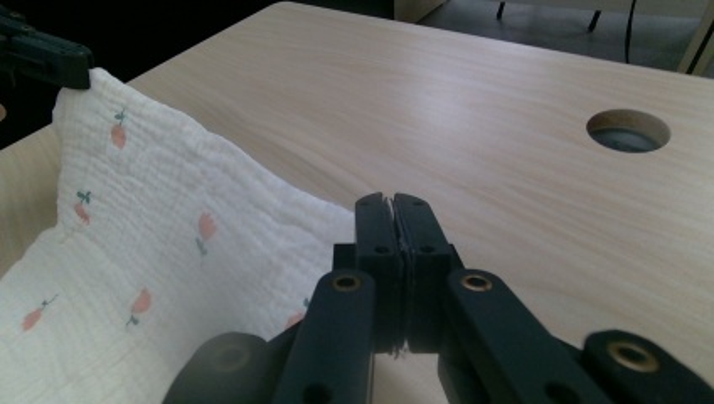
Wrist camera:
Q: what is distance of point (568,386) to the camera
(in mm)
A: 46 mm
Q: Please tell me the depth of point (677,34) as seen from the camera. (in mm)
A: 1294 mm
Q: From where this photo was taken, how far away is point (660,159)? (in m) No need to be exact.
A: 0.23 m
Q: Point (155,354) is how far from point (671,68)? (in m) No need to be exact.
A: 1.59 m
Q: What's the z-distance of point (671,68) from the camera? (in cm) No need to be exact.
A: 118 cm
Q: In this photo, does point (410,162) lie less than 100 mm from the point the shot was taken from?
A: nope
